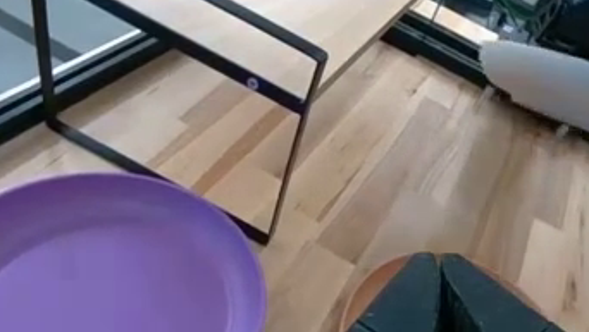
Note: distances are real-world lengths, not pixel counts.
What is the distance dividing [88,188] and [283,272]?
148 mm

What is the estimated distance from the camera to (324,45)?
395mm

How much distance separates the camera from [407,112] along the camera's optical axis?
627mm

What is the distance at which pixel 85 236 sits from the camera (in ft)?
1.343

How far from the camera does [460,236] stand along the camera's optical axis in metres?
0.497

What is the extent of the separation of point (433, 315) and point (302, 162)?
17.68 inches

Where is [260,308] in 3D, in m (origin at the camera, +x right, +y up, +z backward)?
(-0.021, -0.094, -0.371)

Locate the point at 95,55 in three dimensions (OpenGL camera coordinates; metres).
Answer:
(-0.174, 0.098, -0.538)

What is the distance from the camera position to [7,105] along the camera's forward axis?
18.35 inches

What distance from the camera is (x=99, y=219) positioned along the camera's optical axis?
417 mm

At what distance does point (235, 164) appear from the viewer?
1.644ft

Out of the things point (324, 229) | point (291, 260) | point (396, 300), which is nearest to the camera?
point (396, 300)

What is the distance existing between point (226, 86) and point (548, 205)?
35.8cm

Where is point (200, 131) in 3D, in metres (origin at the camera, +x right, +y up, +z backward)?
(-0.081, 0.030, -0.523)

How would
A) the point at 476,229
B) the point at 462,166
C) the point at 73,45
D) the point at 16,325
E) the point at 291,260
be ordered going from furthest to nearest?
the point at 73,45 > the point at 462,166 > the point at 476,229 > the point at 291,260 > the point at 16,325

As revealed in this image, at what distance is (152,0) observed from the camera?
37.9 centimetres

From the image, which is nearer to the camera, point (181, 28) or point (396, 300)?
point (396, 300)

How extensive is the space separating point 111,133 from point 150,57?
116 mm

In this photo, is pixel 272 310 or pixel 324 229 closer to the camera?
pixel 272 310

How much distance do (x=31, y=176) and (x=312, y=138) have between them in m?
0.237

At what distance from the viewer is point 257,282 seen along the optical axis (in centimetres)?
38.5

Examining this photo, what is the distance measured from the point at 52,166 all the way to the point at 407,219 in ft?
0.948

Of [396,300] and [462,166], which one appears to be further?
[462,166]
